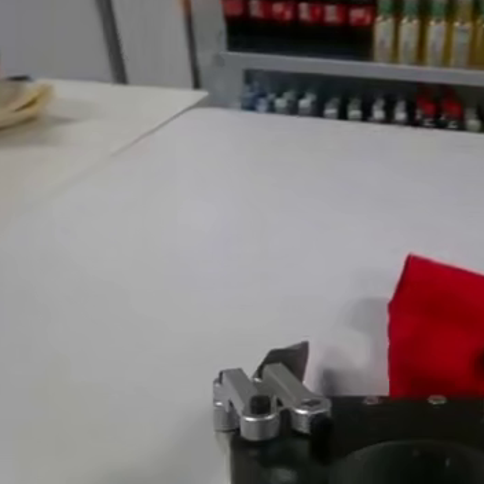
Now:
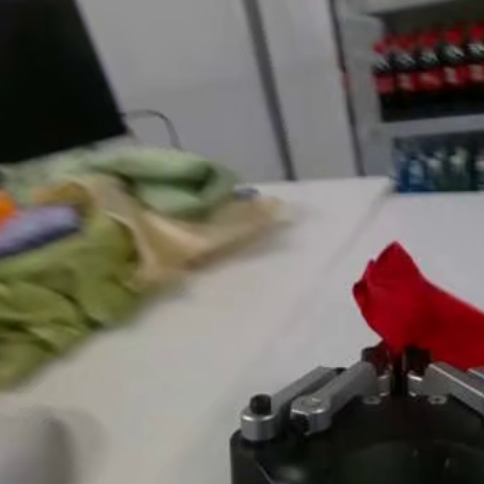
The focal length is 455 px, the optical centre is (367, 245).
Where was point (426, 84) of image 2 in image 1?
[278, 16]
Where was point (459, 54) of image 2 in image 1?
out of view
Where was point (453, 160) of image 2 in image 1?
[301, 103]
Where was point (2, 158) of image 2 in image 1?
out of view
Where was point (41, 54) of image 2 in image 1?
out of view
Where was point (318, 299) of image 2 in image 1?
[69, 195]
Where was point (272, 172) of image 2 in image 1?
hidden
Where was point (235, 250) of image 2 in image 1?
out of view
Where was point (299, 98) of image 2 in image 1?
[139, 10]
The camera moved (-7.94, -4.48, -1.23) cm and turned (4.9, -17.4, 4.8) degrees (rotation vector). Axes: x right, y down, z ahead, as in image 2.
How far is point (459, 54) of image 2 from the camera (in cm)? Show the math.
Same point in image 1: out of view, so can't triangulate
Estimated depth ≈ 127.4 cm
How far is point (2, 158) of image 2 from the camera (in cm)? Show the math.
Same point in image 1: out of view, so can't triangulate
Estimated depth ≈ 104.6 cm
